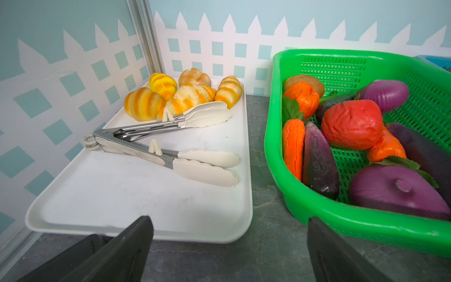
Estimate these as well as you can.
the bread rolls @ (144, 103) from gripper fingertips	11.5 in
the white tray @ (102, 200) from gripper fingertips	7.9 in
the green basket @ (273, 136) from gripper fingertips	3.8 in
